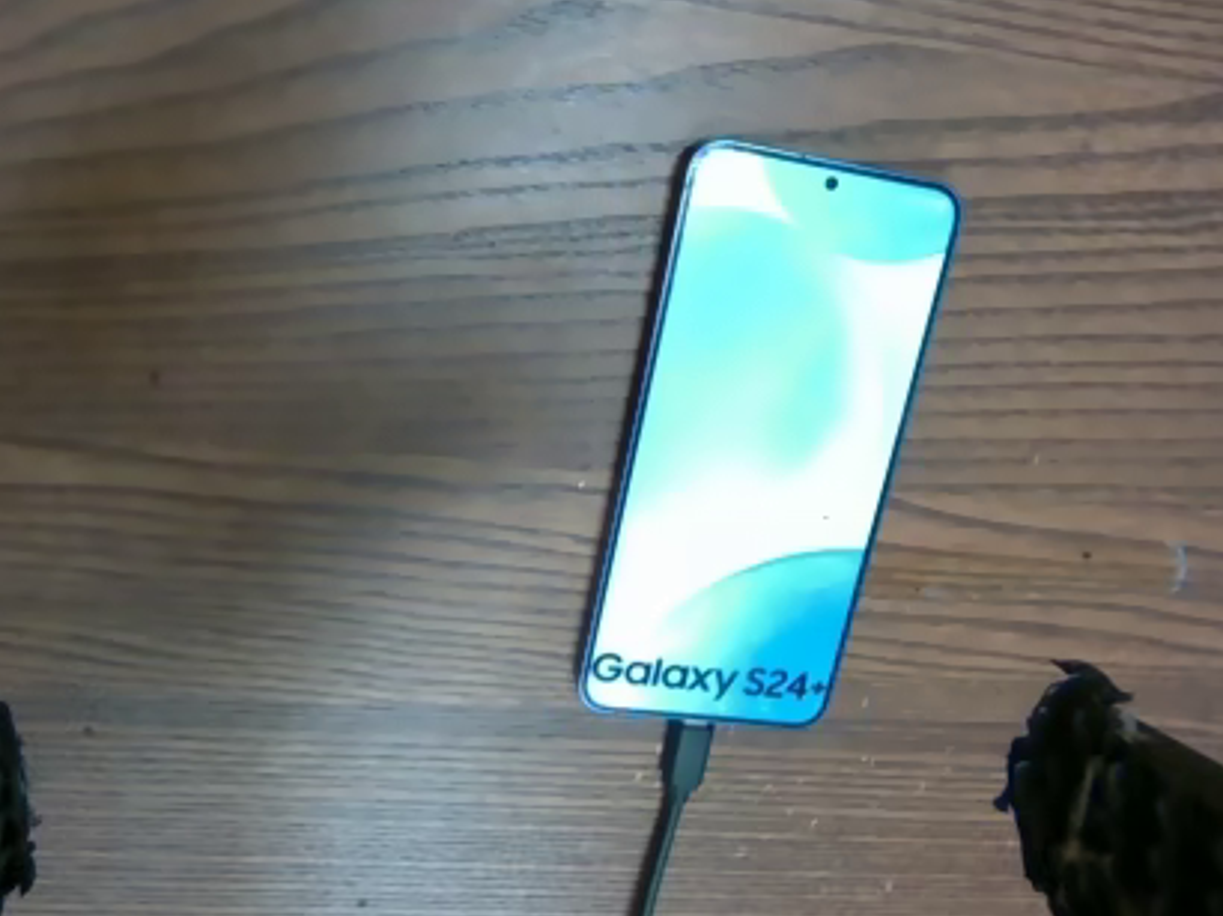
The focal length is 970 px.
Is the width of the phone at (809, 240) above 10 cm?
no

